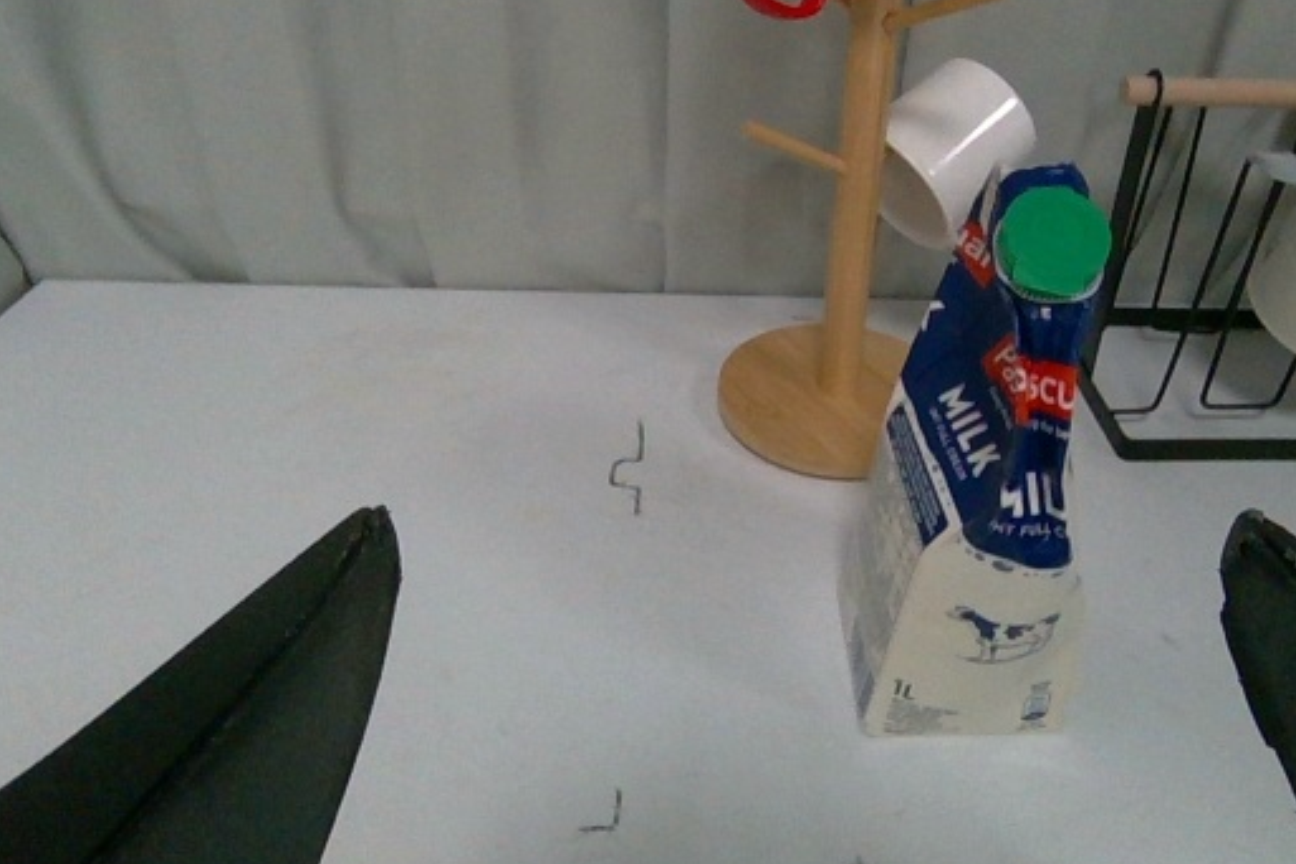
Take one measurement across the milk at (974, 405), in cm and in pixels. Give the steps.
True span ≈ 20.2 cm
Opposite edges: (951, 733), (991, 174)
Span in pixels = sqrt((991 - 951)^2 + (733 - 174)^2) = 560 px
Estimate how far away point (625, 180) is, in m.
0.581
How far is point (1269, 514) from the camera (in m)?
0.481
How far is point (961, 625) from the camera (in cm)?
32.7
